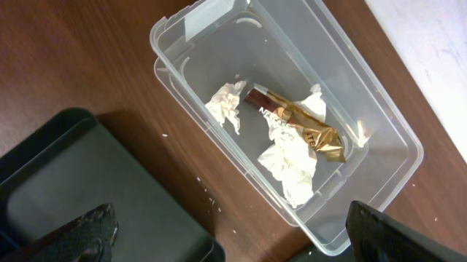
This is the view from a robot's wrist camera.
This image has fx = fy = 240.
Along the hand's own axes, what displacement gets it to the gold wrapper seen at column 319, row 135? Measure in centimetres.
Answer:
12.0 centimeters right, 7.7 centimeters down, 22.4 centimeters forward
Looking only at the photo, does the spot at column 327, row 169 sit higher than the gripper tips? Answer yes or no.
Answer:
yes
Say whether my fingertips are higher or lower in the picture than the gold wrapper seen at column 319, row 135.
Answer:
lower
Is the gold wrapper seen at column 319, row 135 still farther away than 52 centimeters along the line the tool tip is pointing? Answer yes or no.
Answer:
no
